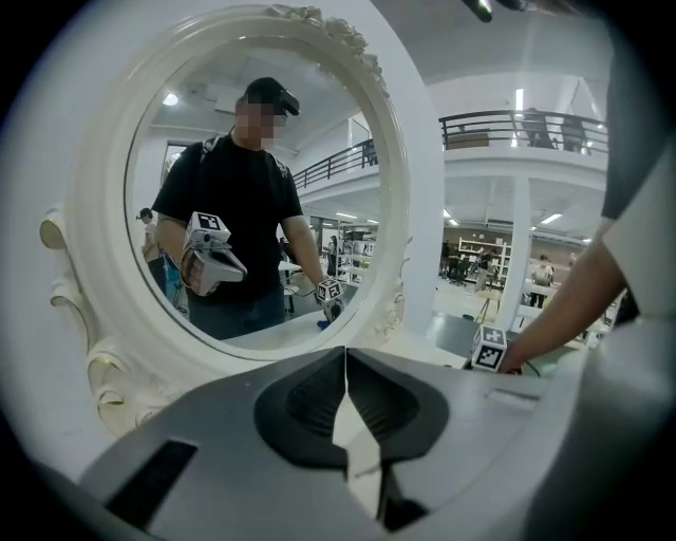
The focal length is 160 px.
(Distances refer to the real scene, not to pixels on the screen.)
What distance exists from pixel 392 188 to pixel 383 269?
0.207 meters

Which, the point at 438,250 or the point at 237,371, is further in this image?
the point at 438,250

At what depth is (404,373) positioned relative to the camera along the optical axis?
64 mm

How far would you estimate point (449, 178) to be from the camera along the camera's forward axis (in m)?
2.323

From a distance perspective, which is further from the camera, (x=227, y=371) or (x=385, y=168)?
(x=385, y=168)

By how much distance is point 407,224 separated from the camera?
38.9 centimetres

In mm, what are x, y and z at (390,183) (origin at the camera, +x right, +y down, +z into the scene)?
(123, -218, 363)

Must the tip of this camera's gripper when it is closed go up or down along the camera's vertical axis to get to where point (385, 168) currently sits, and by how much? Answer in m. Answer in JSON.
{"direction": "up", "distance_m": 0.308}

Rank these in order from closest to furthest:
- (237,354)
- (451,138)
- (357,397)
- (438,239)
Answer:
(357,397) < (237,354) < (438,239) < (451,138)

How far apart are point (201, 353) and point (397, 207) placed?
1.503ft

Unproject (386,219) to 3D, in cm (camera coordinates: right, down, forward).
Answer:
(11.5, -13.0, 39.1)

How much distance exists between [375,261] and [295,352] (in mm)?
272

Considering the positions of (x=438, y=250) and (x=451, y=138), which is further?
(x=451, y=138)

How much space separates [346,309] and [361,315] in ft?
0.121

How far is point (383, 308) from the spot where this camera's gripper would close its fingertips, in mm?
296

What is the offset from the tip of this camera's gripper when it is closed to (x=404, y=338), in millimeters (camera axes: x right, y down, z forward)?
(196, 172, 367)

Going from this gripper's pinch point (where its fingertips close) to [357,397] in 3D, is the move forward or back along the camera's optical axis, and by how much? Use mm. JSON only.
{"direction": "back", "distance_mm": 21}

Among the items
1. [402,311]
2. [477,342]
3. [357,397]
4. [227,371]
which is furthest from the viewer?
[402,311]

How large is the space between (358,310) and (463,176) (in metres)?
3.245

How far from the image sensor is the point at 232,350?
0.183 m

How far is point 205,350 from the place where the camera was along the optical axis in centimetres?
13.9

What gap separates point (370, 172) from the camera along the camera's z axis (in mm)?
3440

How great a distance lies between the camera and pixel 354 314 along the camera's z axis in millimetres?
343

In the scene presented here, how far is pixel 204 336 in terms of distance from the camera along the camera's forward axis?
15.7 centimetres

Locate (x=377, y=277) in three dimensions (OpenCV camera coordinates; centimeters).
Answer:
(8.7, 1.8, 37.7)

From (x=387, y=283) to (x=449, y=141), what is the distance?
12.066 feet

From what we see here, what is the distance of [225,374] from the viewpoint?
0.454 ft
